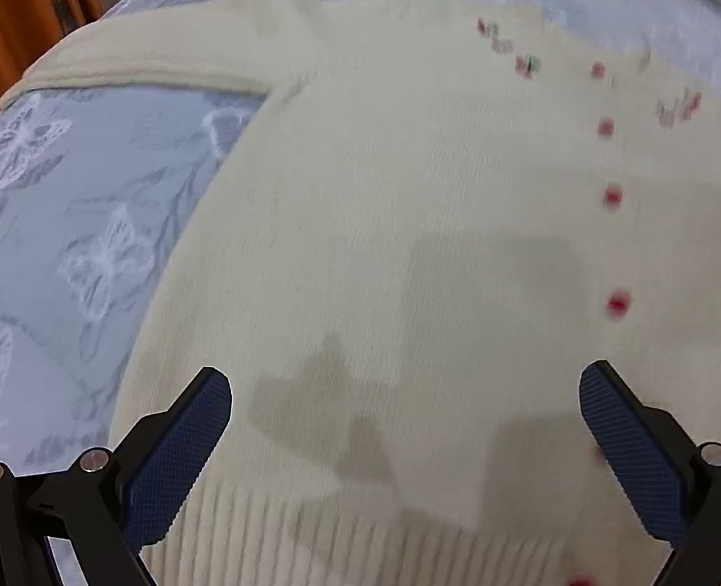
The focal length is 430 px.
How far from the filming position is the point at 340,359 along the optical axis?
0.208 metres

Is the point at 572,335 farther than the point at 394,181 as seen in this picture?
No

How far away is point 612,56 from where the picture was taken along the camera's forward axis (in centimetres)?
36.5

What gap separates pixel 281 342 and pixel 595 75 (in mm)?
380

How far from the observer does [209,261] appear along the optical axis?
0.227 meters

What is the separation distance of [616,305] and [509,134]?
150mm

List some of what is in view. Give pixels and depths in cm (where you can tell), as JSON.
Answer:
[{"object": "pale blue butterfly-print cover", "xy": [18, 242]}, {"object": "cream knit cardigan", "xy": [438, 235], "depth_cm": 24.5}]

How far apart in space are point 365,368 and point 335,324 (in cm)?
2.7

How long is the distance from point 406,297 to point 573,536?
0.493 feet

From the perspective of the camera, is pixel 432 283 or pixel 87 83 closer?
pixel 432 283

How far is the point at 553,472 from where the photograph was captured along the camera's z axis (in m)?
0.181

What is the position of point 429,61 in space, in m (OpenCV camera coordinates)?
(0.056, -0.198, 0.330)

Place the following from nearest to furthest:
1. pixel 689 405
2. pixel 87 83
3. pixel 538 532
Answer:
pixel 538 532
pixel 689 405
pixel 87 83

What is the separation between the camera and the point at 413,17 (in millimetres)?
358

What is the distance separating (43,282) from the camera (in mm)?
229

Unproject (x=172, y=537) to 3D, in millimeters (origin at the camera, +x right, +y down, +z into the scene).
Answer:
(-91, 118, 168)

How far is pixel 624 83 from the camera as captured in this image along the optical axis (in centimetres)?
34.0

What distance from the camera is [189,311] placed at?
214 mm
